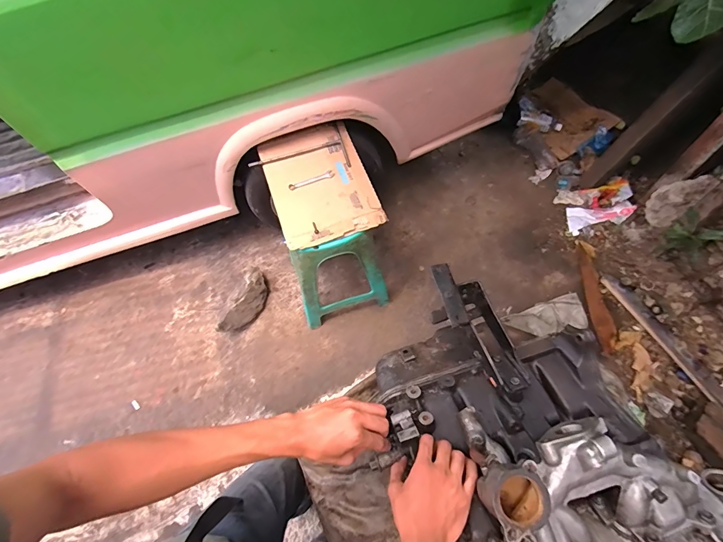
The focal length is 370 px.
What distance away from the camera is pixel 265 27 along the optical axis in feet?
2.823

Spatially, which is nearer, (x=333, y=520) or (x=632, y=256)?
(x=333, y=520)

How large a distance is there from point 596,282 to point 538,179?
1.707ft

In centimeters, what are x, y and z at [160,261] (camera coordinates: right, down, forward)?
(-83.6, -4.0, 153.1)

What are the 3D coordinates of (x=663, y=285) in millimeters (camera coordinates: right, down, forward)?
(1043, 51, 1275)

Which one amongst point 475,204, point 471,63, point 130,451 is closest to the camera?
point 130,451

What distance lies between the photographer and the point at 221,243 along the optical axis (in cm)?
157.4

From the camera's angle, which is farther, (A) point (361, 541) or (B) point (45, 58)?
(B) point (45, 58)

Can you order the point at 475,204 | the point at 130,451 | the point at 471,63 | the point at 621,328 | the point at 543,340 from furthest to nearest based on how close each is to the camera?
the point at 475,204
the point at 621,328
the point at 471,63
the point at 543,340
the point at 130,451

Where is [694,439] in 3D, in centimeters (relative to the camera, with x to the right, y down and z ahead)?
(100.2, 50.7, 111.0)

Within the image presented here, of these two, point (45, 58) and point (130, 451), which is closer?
point (130, 451)

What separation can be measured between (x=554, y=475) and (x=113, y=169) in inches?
48.68

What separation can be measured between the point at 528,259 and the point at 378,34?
98.0 cm

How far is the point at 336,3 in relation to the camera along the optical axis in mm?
867

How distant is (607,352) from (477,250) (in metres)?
0.568

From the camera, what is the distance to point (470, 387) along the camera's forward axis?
23.98 inches

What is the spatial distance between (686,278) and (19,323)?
2.432 meters

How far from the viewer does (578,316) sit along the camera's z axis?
0.809 metres

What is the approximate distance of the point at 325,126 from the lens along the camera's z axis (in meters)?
1.124

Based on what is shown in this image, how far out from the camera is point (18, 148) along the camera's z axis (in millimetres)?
1225

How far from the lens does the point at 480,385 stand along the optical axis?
60.8cm

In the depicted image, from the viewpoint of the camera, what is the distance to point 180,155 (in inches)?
41.51

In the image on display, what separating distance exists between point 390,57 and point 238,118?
44.4cm
